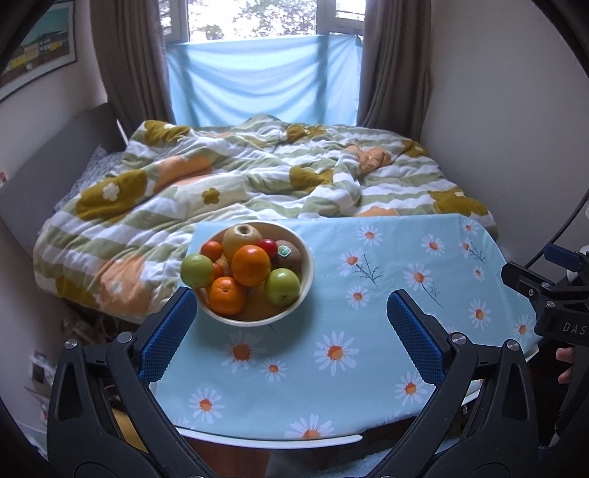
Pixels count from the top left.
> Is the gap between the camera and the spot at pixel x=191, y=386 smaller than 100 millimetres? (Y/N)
N.
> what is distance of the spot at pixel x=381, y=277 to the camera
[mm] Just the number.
368
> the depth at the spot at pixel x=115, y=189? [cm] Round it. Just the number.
68
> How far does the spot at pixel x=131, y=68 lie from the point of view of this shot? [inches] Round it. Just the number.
34
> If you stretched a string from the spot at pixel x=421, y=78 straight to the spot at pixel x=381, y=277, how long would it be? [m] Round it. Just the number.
1.37
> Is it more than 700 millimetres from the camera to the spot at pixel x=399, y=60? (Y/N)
Y.
